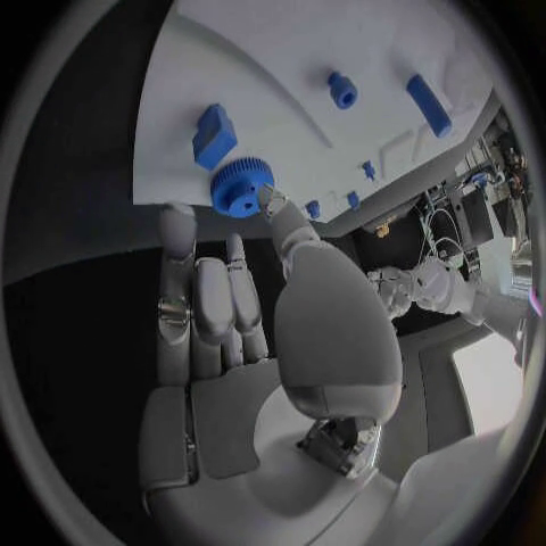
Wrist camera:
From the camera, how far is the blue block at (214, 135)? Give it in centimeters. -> ~6 centimeters.
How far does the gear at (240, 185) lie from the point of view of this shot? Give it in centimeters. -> ~12 centimeters.
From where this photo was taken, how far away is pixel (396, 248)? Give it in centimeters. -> ~196 centimeters.
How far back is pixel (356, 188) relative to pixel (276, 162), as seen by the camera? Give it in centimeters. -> ~11 centimeters.
